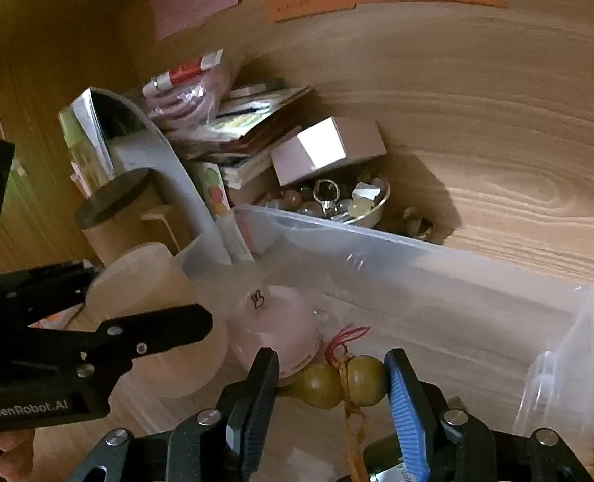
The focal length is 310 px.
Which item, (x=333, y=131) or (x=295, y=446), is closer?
(x=295, y=446)

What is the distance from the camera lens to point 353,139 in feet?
0.760

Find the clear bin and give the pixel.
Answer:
[563, 329]

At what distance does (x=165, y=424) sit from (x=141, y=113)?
230mm

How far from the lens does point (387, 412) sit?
0.160 metres

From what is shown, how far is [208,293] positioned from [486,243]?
26.9 centimetres

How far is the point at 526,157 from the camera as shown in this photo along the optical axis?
19.9 centimetres

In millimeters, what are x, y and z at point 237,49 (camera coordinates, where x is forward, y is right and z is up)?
(290, -67, 207)

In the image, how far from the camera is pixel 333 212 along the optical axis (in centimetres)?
24.2

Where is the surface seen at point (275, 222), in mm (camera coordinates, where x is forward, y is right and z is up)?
(235, -16, 14)

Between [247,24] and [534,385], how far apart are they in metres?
0.387

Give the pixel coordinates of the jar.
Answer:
(150, 289)

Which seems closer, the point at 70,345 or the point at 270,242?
the point at 70,345

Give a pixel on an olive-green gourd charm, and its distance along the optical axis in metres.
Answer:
(334,387), 0.100 metres

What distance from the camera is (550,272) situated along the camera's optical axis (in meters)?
0.211

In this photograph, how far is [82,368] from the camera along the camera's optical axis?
0.082 m

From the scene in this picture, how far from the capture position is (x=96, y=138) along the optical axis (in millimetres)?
201

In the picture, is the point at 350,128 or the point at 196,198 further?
the point at 196,198

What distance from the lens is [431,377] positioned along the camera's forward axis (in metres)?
0.169

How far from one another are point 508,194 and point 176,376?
0.280 m
